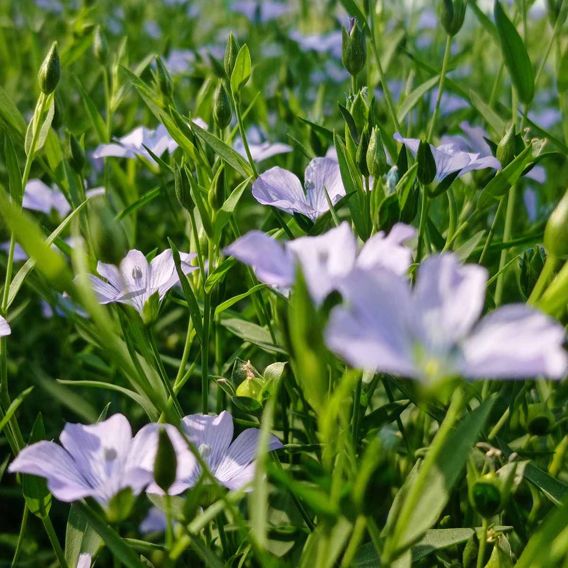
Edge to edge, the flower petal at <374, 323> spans 0.4 inches.
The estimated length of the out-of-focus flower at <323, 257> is 1.0 inches.
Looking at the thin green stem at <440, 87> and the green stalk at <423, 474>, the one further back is the thin green stem.
